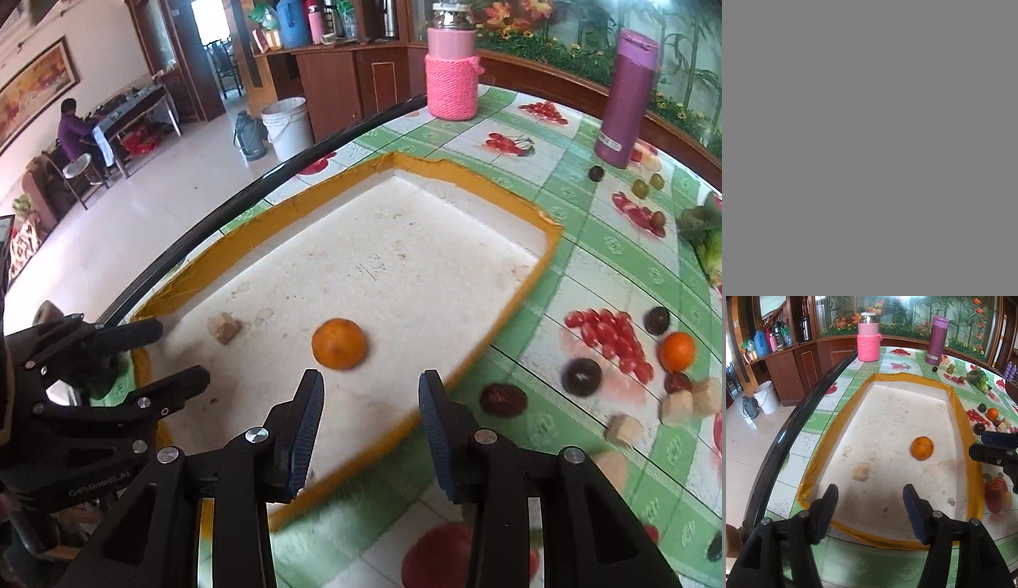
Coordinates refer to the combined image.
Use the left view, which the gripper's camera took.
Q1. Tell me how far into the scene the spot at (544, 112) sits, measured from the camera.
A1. 40.1 cm.

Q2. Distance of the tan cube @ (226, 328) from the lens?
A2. 20.3 cm.

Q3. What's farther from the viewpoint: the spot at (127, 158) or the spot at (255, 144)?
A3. The spot at (127, 158).

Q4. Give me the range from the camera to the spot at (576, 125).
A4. 36.9 cm.

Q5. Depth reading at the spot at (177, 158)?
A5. 234.8 cm.

